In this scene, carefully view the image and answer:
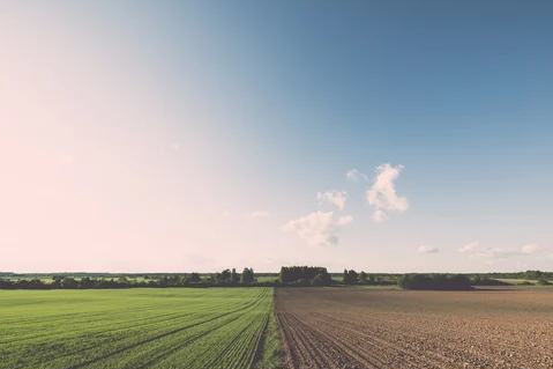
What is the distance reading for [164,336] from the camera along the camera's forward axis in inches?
855

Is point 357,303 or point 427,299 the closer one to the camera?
point 357,303

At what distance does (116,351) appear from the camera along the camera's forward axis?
16.8 meters

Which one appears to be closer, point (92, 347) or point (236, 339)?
point (92, 347)

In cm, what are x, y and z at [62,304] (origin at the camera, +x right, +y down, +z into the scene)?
(-3349, 1920, 4641)

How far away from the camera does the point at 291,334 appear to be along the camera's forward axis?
24.2 m

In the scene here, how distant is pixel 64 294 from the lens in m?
74.7

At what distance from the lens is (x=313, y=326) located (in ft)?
92.7

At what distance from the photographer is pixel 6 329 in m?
23.0

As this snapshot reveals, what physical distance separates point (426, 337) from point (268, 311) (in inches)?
970

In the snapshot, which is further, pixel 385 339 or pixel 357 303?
pixel 357 303

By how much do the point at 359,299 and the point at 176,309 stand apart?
132 feet

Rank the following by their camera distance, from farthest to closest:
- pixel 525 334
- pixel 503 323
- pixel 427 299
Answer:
pixel 427 299 → pixel 503 323 → pixel 525 334

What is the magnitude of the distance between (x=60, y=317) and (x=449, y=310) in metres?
49.1

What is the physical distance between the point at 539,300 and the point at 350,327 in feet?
192

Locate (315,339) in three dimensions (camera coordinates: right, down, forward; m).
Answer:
(2.87, 11.60, 22.03)

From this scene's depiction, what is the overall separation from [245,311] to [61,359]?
29.0 m

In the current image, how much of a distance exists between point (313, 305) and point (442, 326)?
82.2 feet

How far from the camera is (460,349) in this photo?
18346mm

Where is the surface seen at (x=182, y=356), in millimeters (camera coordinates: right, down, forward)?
(-5001, 9308, 15799)

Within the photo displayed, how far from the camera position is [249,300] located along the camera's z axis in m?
63.3

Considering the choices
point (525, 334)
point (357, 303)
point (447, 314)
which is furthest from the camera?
point (357, 303)

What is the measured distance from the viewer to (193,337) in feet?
70.6
